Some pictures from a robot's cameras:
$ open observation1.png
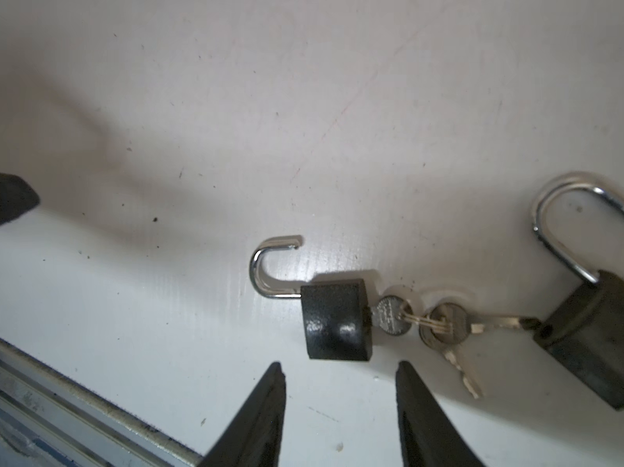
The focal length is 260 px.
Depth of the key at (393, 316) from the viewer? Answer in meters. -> 0.111
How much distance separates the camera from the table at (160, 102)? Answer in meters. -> 0.149
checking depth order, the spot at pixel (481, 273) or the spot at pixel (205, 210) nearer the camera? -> spot at pixel (481, 273)
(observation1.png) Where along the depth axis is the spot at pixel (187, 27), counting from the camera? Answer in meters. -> 0.136
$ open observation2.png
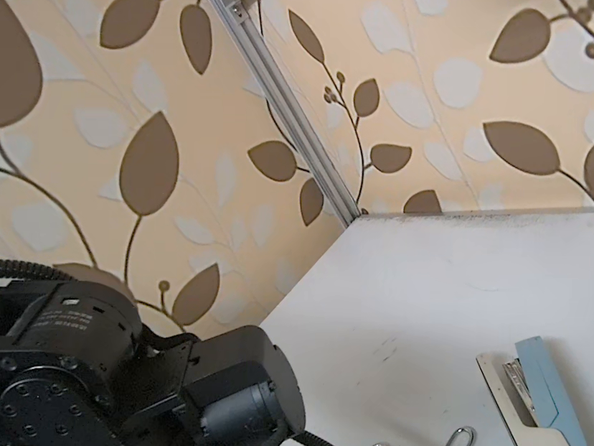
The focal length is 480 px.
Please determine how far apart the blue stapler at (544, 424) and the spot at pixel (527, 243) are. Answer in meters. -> 0.299
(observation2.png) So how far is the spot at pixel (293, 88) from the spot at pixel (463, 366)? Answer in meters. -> 0.596
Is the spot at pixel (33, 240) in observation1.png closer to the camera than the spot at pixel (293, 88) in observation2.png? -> yes
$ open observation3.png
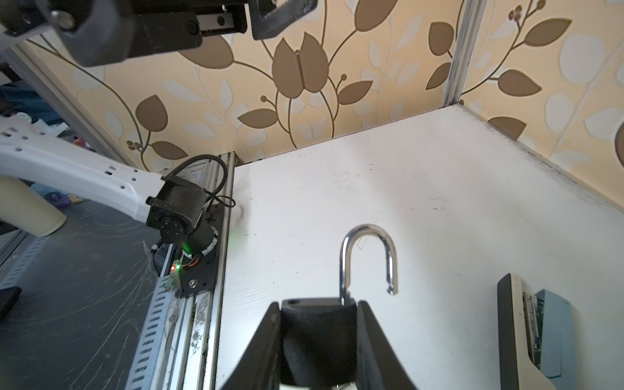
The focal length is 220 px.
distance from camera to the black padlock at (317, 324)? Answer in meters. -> 0.082
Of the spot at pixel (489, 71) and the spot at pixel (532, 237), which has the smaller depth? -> spot at pixel (532, 237)
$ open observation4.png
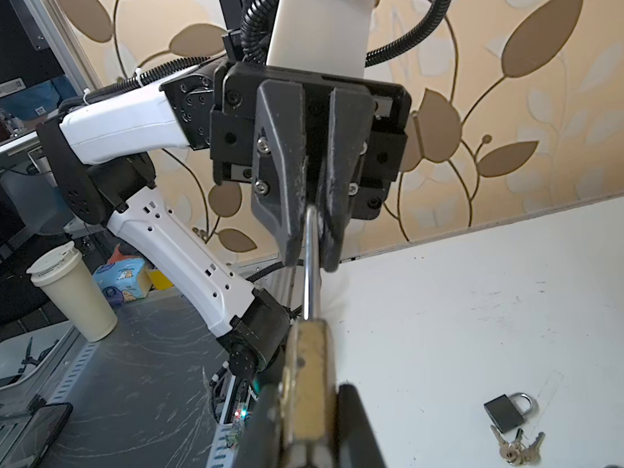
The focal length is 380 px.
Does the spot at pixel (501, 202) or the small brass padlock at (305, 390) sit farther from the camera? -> spot at pixel (501, 202)
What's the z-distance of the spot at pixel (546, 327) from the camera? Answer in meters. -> 0.532
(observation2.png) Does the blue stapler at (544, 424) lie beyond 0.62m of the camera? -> no
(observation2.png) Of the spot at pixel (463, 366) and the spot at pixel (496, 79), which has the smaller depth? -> spot at pixel (463, 366)
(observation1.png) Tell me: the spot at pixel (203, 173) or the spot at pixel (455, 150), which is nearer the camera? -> spot at pixel (455, 150)
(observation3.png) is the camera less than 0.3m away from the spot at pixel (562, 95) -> no
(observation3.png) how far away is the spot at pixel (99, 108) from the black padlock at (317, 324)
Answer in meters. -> 0.751
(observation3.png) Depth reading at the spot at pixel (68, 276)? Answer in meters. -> 0.458
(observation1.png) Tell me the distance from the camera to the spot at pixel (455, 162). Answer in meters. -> 0.094
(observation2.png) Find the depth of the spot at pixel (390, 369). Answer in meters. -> 0.555
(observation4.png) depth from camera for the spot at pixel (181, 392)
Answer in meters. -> 0.648
